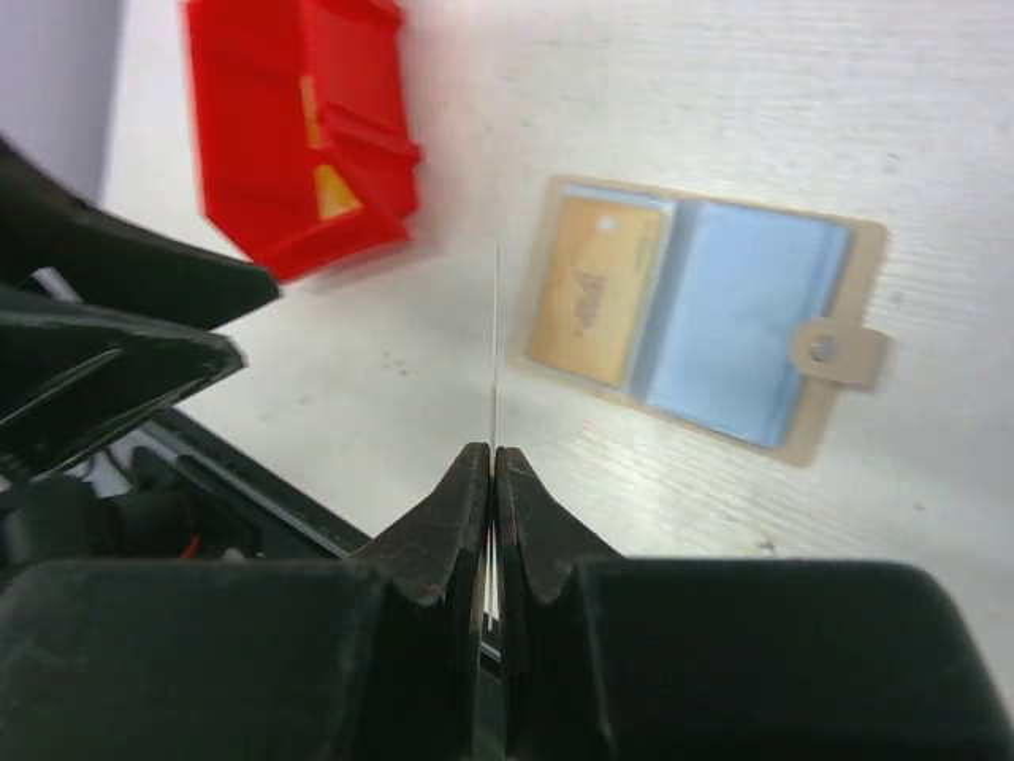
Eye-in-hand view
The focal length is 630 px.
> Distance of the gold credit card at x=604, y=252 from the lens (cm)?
31.0 centimeters
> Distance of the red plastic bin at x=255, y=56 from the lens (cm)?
41.1 centimeters
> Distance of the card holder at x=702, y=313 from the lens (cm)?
27.8 centimeters
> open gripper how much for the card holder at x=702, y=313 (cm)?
10.1 centimeters
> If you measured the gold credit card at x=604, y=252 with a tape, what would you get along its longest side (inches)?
3.4 inches
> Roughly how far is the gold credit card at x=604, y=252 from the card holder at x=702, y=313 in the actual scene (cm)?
6.0 centimeters
